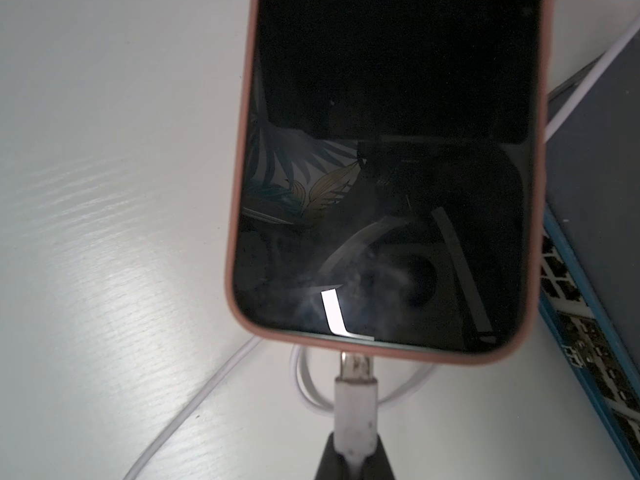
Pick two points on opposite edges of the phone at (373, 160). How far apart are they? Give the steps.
Physical size ≈ 7.1 cm
Edge pixels: (238, 153), (542, 169)
Apparent size = √((542 − 238)² + (169 − 153)²) = 304 px
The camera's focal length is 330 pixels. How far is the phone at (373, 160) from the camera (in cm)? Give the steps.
Depth = focal length × physical size / apparent size = 330 × 7.1 / 304 = 7.7 cm
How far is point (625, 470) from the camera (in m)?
0.21
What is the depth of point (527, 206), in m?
0.07
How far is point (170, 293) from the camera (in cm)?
16.0
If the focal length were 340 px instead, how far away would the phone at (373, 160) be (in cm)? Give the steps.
Depth = focal length × physical size / apparent size = 340 × 7.1 / 304 = 7.9 cm
